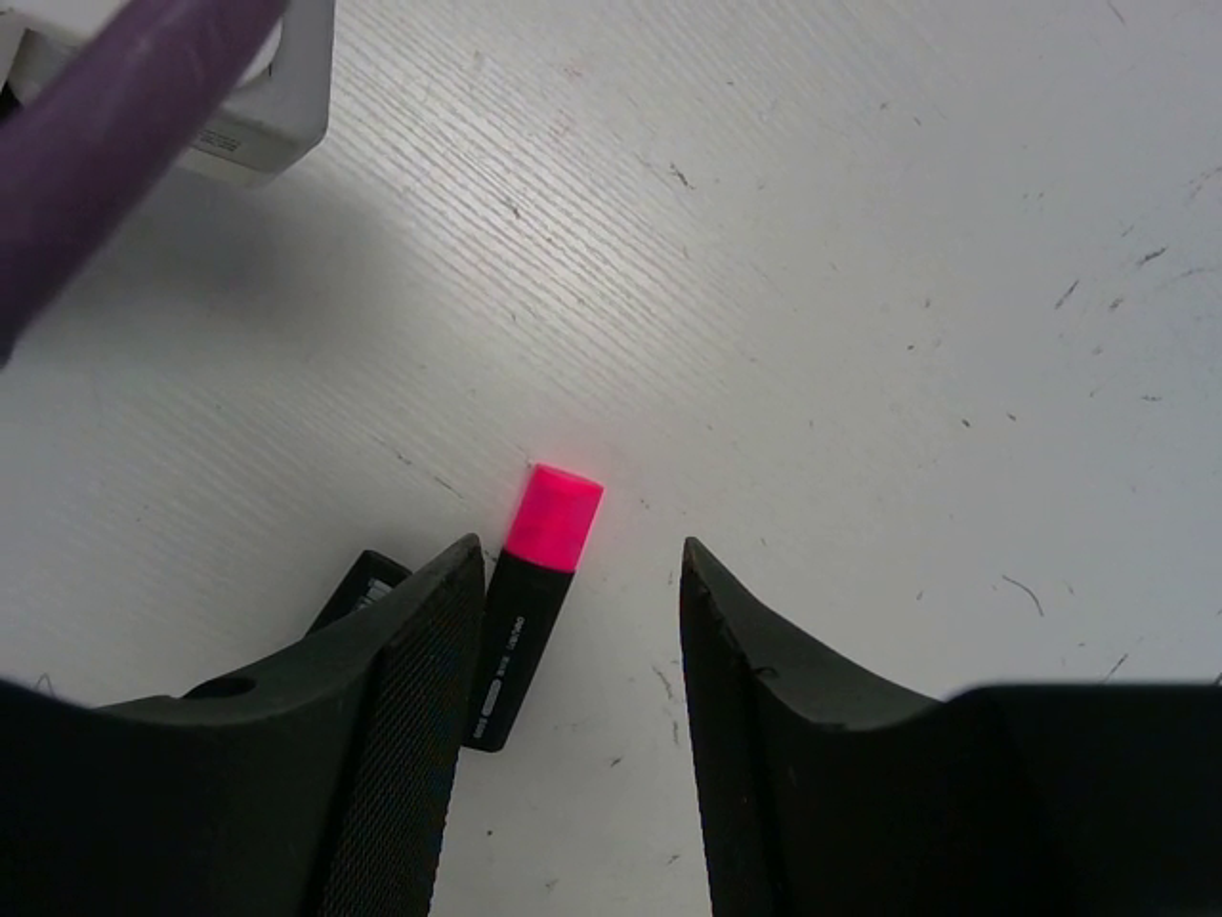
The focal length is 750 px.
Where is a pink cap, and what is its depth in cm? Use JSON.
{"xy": [554, 520], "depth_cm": 26.2}
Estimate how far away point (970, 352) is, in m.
0.30
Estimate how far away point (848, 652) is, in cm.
30.7
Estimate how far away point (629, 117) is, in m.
0.26
